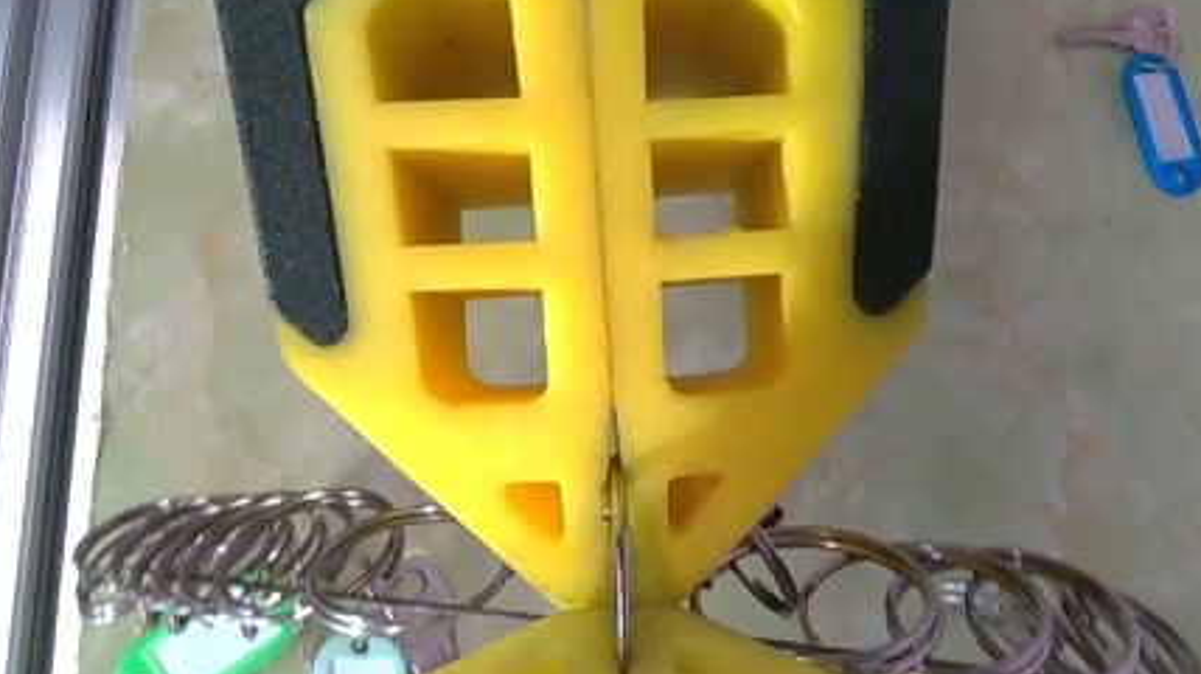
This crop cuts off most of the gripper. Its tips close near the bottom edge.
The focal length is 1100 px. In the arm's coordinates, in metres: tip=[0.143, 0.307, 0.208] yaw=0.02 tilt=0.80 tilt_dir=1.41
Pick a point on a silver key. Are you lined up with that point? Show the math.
Silver key: at (1146, 29)
Going straight down, the gripper lands at: (479, 646)
Gap right in the picture ≈ 0.217 m
Gap up in the picture ≈ 0.189 m
Picture right, in the arm's axes = (cos(yaw), sin(yaw)) = (cos(0.02), sin(0.02)) = (1.000, 0.020)
Picture up, in the arm's axes = (-sin(yaw), cos(yaw)) = (-0.020, 1.000)
Move = gap right · picture right + gap up · picture up = 0.217 · (1.000, 0.020) + 0.189 · (-0.020, 1.000) = (0.213, 0.193) m
Target = tip + move = (0.143, 0.307) + (0.213, 0.193) = (0.356, 0.500) m
Length of the move = √(0.213² + 0.193²) = 0.287 m
Lined up (within 0.02 m)? 0.287 ≥ 0.02, so no
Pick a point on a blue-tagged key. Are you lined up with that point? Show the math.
Blue-tagged key: at (1171, 147)
Going straight down, the gripper lands at: (479, 646)
Gap right in the picture ≈ 0.217 m
Gap up in the picture ≈ 0.146 m
Picture right, in the arm's axes = (cos(yaw), sin(yaw)) = (cos(0.02), sin(0.02)) = (1.000, 0.020)
Picture up, in the arm's axes = (-sin(yaw), cos(yaw)) = (-0.020, 1.000)
Move = gap right · picture right + gap up · picture up = 0.217 · (1.000, 0.020) + 0.146 · (-0.020, 1.000) = (0.214, 0.150) m
Target = tip + move = (0.143, 0.307) + (0.214, 0.150) = (0.357, 0.457) m
Length of the move = √(0.214² + 0.150²) = 0.261 m
Lined up (within 0.02 m)? 0.261 ≥ 0.02, so no
